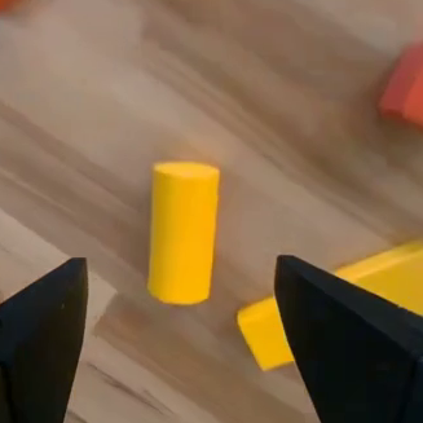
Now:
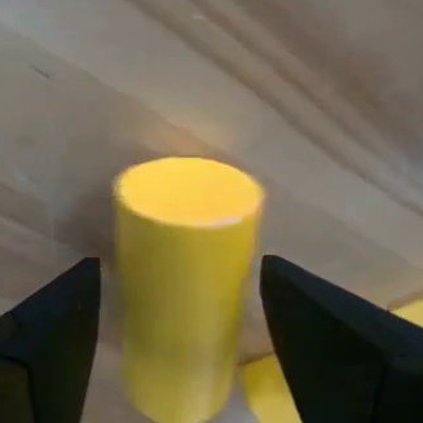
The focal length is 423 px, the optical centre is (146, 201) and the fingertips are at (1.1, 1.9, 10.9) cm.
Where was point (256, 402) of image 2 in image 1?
[242, 322]
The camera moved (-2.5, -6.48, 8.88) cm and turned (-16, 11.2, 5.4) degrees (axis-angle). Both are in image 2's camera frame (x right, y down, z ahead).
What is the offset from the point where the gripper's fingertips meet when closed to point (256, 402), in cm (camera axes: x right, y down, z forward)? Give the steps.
Match in image 1: (242, 322)
Lens distortion: small
Without the rotation = (242, 322) rotated by (16, -11.2, -5.4) degrees = (160, 194)
Parallax in y = 194 - 402 = -208 px
Pixels from centre = 194 - 201 = -7 px
Depth = (focal length * move down - pixels from centre * move ahead) / parallax = (423 * (-6.48) - (-7) * 8.88) / (-208) = (-2741.04 - (-62.16)) / (-208) = -2678.88 / (-208) = 12.9 cm
Right of the camera = (x - centre x) * depth / focal length = (256 - 146) * 12.9 / 423 = 3.4 cm
Down from the camera = (y - centre y) * depth / focal length = (402 - 201) * 12.9 / 423 = 6.1 cm
From the fingertips = (right, down, depth) - fingertips = (3.4, 6.1, 12.9) - (1.1, 1.9, 10.9) = (2.3, 4.2, 2.0) cm
Between the fingers? no
